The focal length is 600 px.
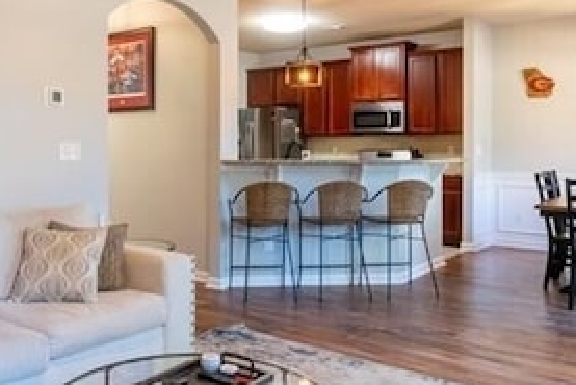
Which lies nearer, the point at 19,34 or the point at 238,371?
the point at 238,371

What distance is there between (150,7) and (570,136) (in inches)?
192

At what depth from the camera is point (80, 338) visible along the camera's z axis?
8.38ft

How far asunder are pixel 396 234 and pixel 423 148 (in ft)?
8.95

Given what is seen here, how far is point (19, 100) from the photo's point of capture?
11.0 feet

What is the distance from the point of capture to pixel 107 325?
2.68 meters

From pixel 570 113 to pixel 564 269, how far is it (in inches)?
80.2

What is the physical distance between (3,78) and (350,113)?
5445 millimetres

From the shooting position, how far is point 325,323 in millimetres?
4263

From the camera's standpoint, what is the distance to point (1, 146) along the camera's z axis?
3.25 m

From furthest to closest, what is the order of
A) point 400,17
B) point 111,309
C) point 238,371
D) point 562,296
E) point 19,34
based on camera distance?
point 400,17, point 562,296, point 19,34, point 111,309, point 238,371

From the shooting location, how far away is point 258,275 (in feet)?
17.4

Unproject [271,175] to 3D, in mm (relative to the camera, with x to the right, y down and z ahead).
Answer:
(-168, -152, 5131)

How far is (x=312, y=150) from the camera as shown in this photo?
345 inches

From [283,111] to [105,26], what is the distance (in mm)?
4673

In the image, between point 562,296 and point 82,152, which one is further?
point 562,296

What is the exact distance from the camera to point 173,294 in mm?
3110

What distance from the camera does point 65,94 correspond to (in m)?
3.60

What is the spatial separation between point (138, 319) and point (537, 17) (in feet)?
19.8

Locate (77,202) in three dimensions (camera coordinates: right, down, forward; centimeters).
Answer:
(-133, 6, 366)

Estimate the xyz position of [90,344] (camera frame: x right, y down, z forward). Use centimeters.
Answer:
(-88, 67, 262)

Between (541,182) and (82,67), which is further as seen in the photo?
(541,182)

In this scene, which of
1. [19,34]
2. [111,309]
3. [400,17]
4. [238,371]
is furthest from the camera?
[400,17]
